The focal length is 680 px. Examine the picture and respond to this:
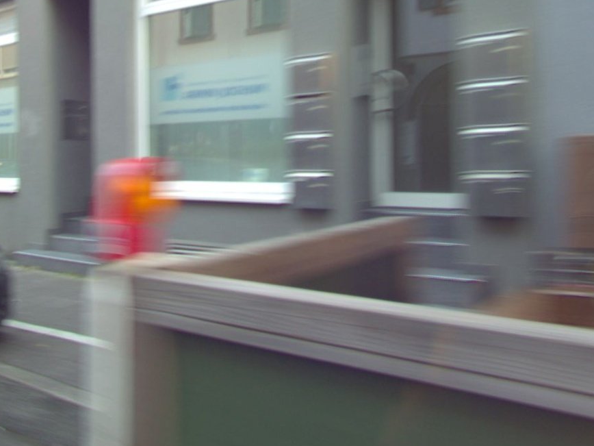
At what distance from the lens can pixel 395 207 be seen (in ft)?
21.0

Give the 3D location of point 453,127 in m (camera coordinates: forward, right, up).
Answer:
(6.10, 1.31, 0.80)

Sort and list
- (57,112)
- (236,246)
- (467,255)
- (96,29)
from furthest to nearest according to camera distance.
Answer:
1. (57,112)
2. (96,29)
3. (236,246)
4. (467,255)

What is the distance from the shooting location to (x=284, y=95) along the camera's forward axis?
6.39 metres

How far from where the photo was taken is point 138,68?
7126 millimetres

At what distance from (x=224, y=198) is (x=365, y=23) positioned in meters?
2.06

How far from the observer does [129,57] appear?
7.00 metres

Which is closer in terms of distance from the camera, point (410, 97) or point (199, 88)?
point (410, 97)

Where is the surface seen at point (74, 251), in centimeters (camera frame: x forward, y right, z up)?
(774, -258, -35)

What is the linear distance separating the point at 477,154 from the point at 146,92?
141 inches

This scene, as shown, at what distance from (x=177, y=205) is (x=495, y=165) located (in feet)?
10.2

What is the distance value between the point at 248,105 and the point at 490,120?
7.81 ft

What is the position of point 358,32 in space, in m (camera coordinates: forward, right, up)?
(5.99, 0.52, 1.60)

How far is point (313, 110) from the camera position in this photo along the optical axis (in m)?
5.85

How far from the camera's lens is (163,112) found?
726cm

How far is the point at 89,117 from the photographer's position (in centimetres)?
849

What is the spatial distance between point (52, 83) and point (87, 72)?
591 mm

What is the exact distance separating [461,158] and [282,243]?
1663 millimetres

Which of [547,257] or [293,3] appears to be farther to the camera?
[293,3]

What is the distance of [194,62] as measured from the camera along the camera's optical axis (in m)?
7.28

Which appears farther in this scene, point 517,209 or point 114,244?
point 114,244

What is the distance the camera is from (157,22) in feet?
24.3

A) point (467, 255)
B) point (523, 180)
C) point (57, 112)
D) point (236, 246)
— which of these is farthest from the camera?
point (57, 112)
